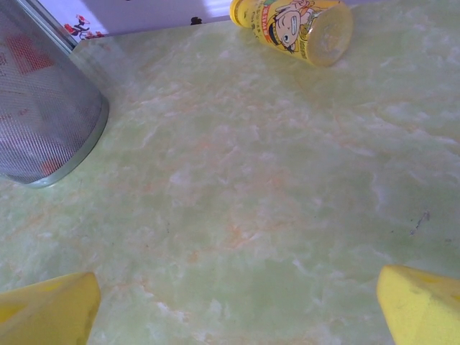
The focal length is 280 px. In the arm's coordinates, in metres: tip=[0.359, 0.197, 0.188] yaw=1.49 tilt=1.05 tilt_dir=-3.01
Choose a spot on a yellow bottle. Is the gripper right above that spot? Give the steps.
Yellow bottle: pixel (295, 25)
Going straight down, the gripper lands at: (314, 323)
Error right in the picture ~ 0.040 m, after correcting for the viewing angle (in raw pixels, the point is left of the landing spot)
Error up in the picture ~ 0.284 m
Picture right, in the arm's axes = (cos(yaw), sin(yaw)) = (cos(1.49), sin(1.49)) = (0.081, 0.997)
Picture up, in the arm's axes = (-sin(yaw), cos(yaw)) = (-0.997, 0.081)
Move = error right * picture right + error up * picture up = 0.040 * (0.081, 0.997) + 0.284 * (-0.997, 0.081) = (-0.280, 0.063) m
Target = tip + move = (0.359, 0.197) + (-0.280, 0.063) = (0.079, 0.260) m
Length of the move = sqrt((-0.280)**2 + 0.063**2) = 0.287 m
Lined up (within 0.02 m)? 0.287 >= 0.02, so no
